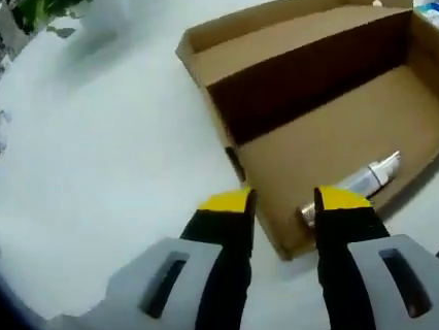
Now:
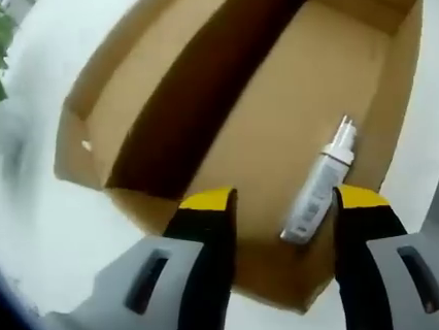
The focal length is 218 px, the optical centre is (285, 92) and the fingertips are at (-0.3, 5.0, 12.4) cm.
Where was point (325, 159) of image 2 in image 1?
[368, 172]
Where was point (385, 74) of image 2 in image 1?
[436, 137]
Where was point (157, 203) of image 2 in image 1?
[224, 132]
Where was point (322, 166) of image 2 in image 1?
[363, 176]
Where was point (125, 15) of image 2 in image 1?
[264, 4]
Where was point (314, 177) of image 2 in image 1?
[353, 182]
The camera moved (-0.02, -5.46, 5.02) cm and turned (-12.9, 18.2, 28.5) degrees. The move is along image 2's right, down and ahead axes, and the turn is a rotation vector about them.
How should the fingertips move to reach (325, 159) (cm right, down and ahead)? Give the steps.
Match in image 1: (368, 172)
Lens distortion: large, but it has little effect on this depth
With the camera's turn undone = (368, 172) rotated by (12.9, -18.2, -28.5) degrees = (309, 90)
Parallax in y = 90 - 159 = -69 px
Pixels from centre = 90 - 92 = -2 px
Depth = (focal length × move down - pixels from centre × move ahead) / parallax = (218 × (-5.46) - (-2) × 5.02) / (-69) = (-1190.28 - (-10.04)) / (-69) = -1180.24 / (-69) = 17.1 cm
Right of the camera ≈ 3.3 cm
Down from the camera ≈ 5.5 cm
From the fingertips = (right, down, depth) - fingertips = (3.3, 5.5, 17.1) - (-0.3, 5.0, 12.4) = (3.6, 0.5, 4.7) cm
Between the fingers? no
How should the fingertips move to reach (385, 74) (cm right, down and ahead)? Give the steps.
Match in image 1: (436, 137)
Lens distortion: too large to triangulate
Estimated depth ≈ 21.2 cm
Right of the camera ≈ 10.6 cm
Down from the camera ≈ -1.8 cm
From the fingertips = (right, down, depth) - fingertips = (10.6, -1.8, 21.2) - (-0.3, 5.0, 12.4) = (10.9, -6.8, 8.8) cm
Between the fingers? no
